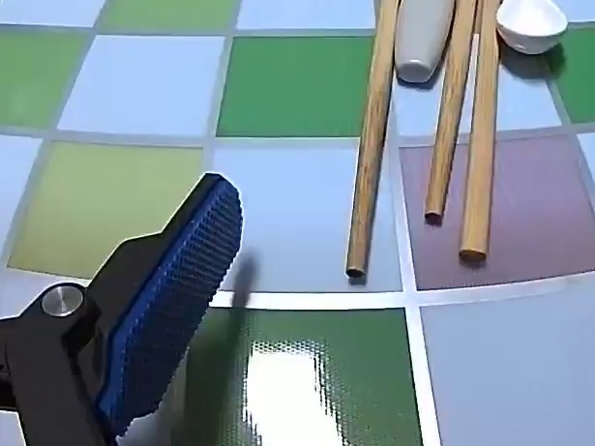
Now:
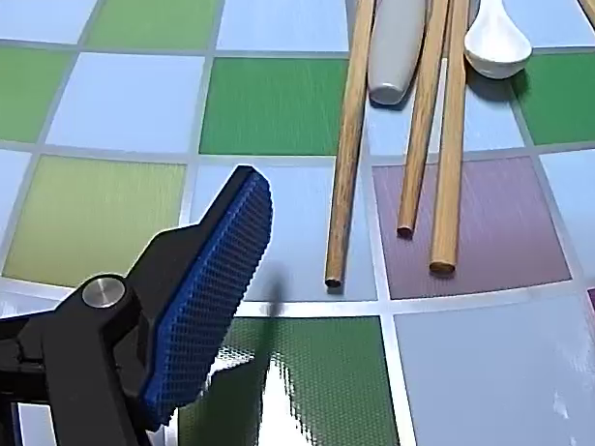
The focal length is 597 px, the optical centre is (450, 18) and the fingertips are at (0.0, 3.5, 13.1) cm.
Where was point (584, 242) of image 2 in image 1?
out of view
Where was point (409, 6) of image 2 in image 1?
out of view
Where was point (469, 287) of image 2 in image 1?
[502, 277]
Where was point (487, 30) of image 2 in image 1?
[520, 4]
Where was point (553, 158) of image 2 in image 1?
[592, 137]
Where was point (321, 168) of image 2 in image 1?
[344, 150]
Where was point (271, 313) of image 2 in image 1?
[290, 306]
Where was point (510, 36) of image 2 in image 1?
[545, 10]
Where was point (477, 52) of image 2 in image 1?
[510, 27]
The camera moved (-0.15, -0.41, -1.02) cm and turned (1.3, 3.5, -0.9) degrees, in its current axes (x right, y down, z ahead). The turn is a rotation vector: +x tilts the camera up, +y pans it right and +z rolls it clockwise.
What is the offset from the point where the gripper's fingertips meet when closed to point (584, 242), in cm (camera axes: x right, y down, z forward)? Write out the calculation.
Match in image 1: out of view, so can't triangulate
Depth by eye ≈ 15.4 cm
Right of the camera ≈ 3.7 cm
Down from the camera ≈ 6.2 cm
From the fingertips = (right, down, depth) − fingertips = (3.7, 6.2, 15.4) − (0.0, 3.5, 13.1) = (3.7, 2.7, 2.3) cm
If I closed now, would that point be between the fingertips? no
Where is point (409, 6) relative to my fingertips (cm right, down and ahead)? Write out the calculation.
Match in image 1: out of view, so can't triangulate
Depth by eye ≈ 21.6 cm
Right of the camera = (x − centre x) × depth / focal length = (409 − 450) × 21.6 / 597 = -1.5 cm
Down from the camera = (y − centre y) × depth / focal length = (6 − 18) × 21.6 / 597 = -0.4 cm
From the fingertips = (right, down, depth) − fingertips = (-1.5, -0.4, 21.6) − (0.0, 3.5, 13.1) = (-1.5, -3.9, 8.5) cm
If I closed now, would that point be between the fingertips? no
